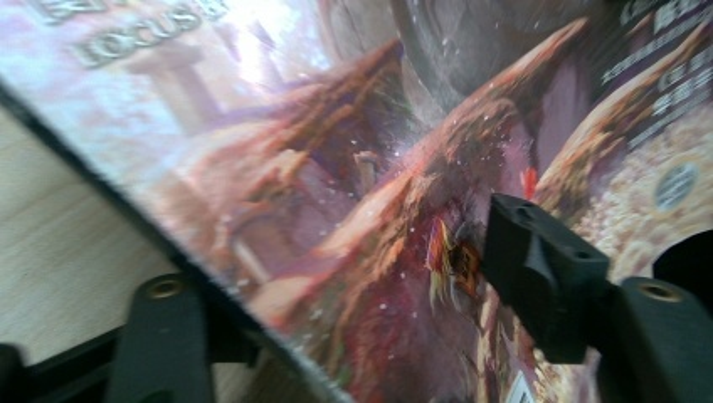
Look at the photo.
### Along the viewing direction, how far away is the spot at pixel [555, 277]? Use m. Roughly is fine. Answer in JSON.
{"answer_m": 0.07}

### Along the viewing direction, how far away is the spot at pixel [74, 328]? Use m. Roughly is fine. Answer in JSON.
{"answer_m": 0.09}

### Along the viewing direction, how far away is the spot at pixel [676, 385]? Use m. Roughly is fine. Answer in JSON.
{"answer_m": 0.05}

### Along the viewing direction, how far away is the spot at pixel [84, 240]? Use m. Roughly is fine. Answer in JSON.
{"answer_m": 0.10}

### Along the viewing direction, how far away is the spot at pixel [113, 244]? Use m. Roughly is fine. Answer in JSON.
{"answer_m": 0.11}

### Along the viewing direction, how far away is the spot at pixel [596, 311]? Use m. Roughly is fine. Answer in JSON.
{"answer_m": 0.06}

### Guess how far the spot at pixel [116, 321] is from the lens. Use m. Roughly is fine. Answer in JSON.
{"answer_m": 0.10}

